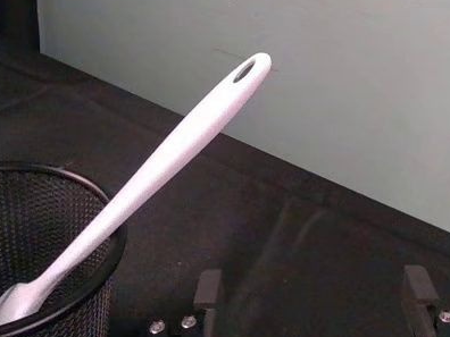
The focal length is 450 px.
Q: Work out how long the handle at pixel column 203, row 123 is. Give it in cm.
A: 12.1 centimetres
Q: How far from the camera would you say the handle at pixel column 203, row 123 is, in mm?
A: 147 millimetres
